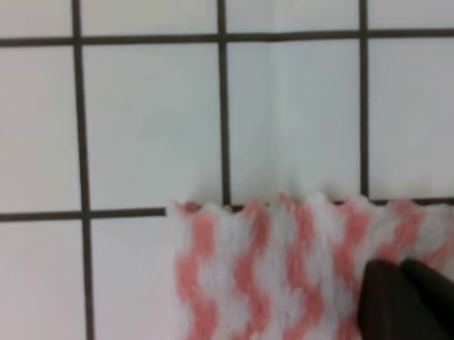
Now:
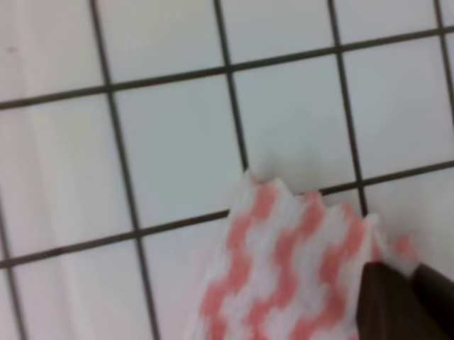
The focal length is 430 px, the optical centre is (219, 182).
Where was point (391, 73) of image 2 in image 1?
out of view
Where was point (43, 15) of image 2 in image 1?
out of view
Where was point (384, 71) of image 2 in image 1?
out of view
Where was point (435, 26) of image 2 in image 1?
out of view
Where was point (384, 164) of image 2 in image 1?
out of view
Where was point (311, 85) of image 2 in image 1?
out of view
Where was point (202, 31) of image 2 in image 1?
out of view
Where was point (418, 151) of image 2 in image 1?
out of view
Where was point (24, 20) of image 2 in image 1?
out of view
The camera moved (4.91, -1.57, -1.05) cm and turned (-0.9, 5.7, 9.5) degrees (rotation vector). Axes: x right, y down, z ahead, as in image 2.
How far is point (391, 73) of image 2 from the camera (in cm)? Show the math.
Same point in image 1: out of view, so can't triangulate
Depth by eye ≈ 14.5 cm
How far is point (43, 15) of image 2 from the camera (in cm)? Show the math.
Same point in image 1: out of view, so can't triangulate
Depth by eye ≈ 13.0 cm
